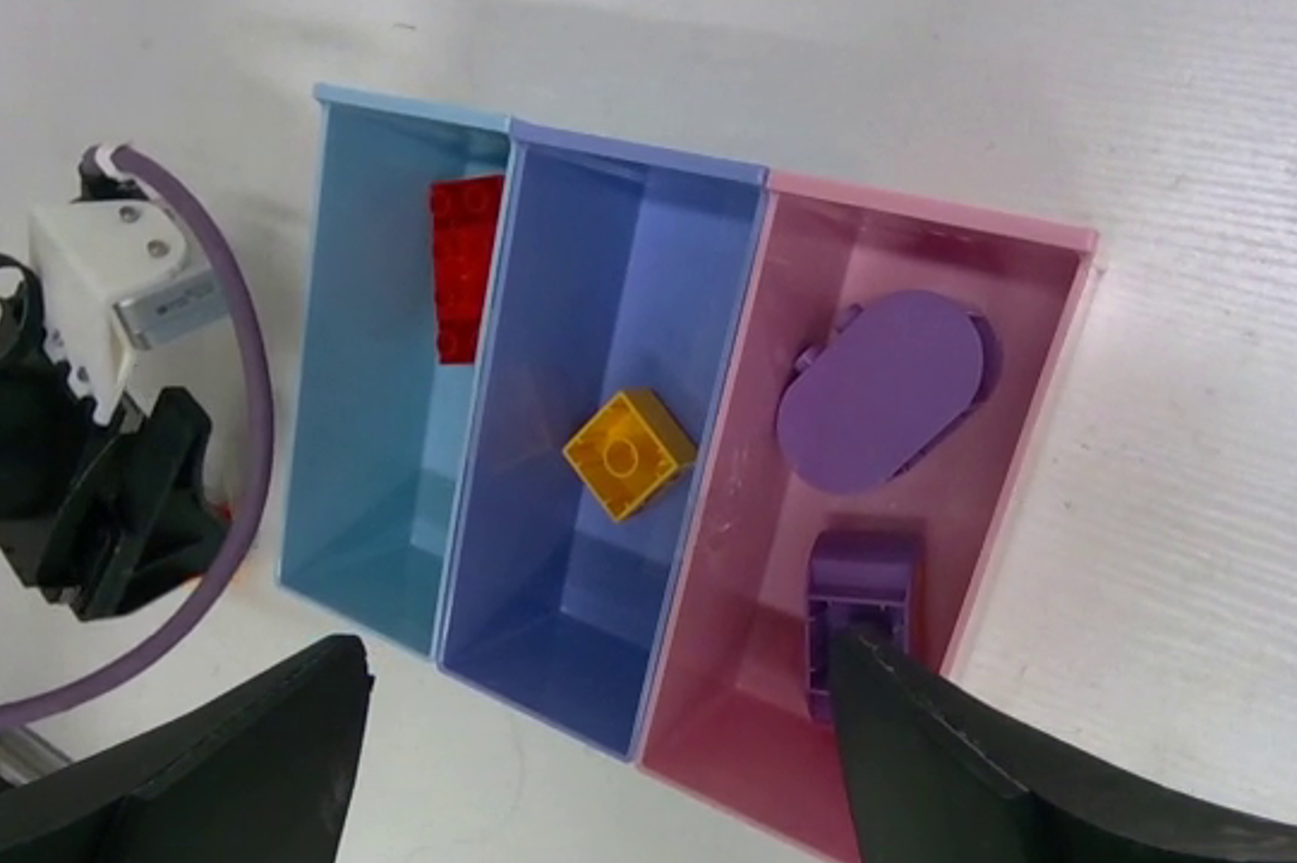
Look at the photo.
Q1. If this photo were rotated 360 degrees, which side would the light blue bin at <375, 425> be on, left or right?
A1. Left.

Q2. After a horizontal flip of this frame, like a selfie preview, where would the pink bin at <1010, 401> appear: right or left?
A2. Left.

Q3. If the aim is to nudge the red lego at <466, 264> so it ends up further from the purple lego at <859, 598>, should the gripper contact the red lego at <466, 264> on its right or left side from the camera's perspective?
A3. Right.

